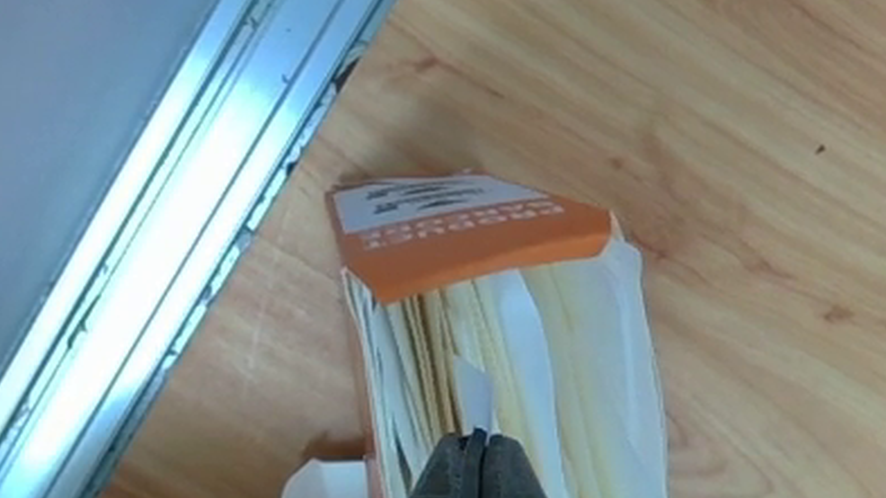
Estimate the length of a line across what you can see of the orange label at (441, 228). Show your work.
Real span ≈ 4.7 cm
Edge pixels: (341, 251), (566, 200)
Apparent span = √((566 − 341)² + (251 − 200)²) = 231 px
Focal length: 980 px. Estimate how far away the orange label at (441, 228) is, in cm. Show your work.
Depth = focal length × real span ÷ apparent span = 980 × 4.7 ÷ 231 = 19.9 cm
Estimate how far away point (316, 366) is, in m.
0.321
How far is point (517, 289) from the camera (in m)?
0.181
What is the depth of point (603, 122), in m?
0.311
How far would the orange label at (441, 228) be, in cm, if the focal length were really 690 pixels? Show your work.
Depth = focal length × real span ÷ apparent span = 690 × 4.7 ÷ 231 = 14.0 cm
